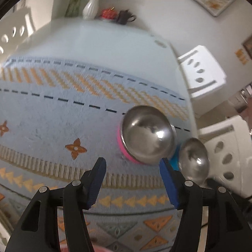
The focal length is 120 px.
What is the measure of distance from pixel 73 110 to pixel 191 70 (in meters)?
0.645

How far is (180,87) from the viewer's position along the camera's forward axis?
16.99 inches

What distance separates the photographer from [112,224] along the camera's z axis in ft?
0.582

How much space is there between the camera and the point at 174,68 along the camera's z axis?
488 millimetres

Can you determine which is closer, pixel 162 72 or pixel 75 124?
pixel 75 124

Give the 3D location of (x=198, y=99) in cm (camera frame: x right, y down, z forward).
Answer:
(35.2, -13.5, 49.4)

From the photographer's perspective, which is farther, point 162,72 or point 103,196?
point 162,72

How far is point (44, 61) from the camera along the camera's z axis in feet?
0.874

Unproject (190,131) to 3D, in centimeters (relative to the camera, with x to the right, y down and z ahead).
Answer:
(20.9, 1.8, 34.8)

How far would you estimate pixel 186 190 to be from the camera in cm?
6.4

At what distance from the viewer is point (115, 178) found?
22.1 cm

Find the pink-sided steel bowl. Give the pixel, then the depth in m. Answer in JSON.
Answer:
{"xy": [146, 133], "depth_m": 0.246}

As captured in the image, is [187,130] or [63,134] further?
[187,130]

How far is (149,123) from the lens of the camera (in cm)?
24.3

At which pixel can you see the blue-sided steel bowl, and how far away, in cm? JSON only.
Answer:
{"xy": [194, 158], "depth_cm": 25.7}

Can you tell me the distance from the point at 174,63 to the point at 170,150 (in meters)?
0.506

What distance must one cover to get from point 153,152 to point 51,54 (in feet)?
1.395

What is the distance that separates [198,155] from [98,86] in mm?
315

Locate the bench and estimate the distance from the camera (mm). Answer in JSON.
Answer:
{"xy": [102, 48], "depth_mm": 370}

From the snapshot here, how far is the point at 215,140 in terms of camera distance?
0.371 m
